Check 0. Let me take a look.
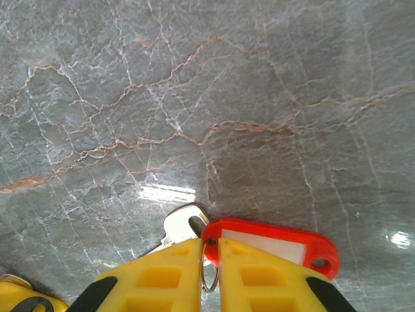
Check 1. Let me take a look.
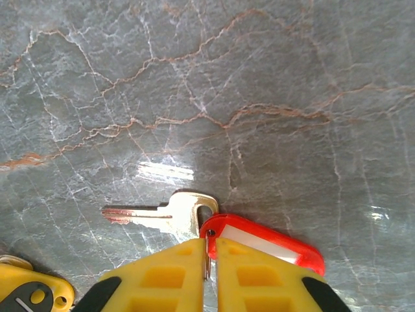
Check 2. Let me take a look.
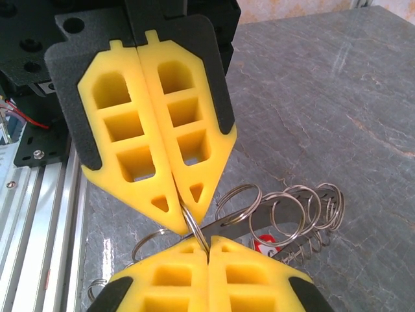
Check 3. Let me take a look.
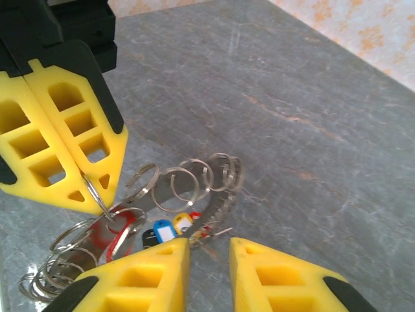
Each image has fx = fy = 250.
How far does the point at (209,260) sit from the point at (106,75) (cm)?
36.5 centimetres.

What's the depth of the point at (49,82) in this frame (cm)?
9.4 centimetres.

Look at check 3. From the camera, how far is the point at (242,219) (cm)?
30.6 centimetres.

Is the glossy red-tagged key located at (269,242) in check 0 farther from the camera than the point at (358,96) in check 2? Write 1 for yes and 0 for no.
0

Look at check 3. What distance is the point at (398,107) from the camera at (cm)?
46.0 centimetres.

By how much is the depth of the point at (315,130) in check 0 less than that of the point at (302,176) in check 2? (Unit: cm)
24.5 centimetres.

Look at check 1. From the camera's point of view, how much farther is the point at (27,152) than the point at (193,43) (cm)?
3.3 centimetres.

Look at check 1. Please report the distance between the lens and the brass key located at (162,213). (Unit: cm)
10.2 centimetres.

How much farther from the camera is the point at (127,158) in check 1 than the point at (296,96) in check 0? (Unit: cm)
2.1 centimetres.

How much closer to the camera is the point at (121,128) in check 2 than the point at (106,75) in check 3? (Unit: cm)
37.2 centimetres.

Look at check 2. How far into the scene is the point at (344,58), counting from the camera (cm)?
49.7 centimetres.

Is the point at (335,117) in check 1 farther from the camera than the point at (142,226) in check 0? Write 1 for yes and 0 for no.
0

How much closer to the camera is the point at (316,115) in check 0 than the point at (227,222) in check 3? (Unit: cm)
22.8 centimetres.

